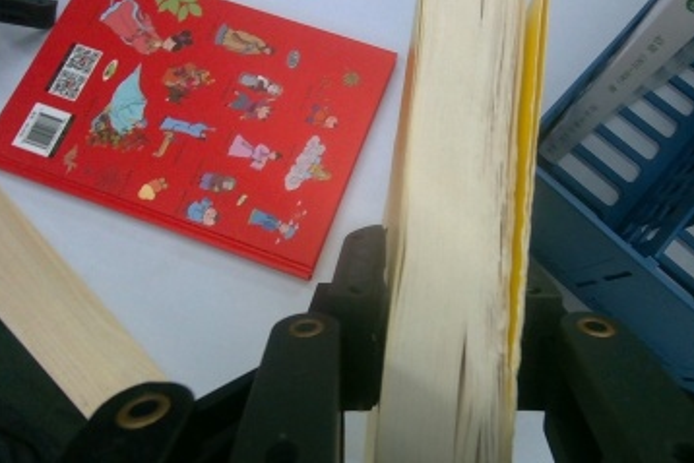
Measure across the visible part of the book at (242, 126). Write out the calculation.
Real size: about 24.2 cm
Opposite edges: (39, 53), (354, 167)
Size in pixels = sqrt((354 - 39)^2 + (167 - 53)^2) = 335 px
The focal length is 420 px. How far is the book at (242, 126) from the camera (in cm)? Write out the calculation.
Distance from the camera = focal length * real size / size in pixels = 420 * 24.2 / 335 = 30.3 cm
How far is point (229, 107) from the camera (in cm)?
29.2
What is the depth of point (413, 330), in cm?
6.8
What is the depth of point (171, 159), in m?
0.284
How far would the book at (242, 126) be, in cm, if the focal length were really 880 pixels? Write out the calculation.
Distance from the camera = focal length * real size / size in pixels = 880 * 24.2 / 335 = 63.6 cm
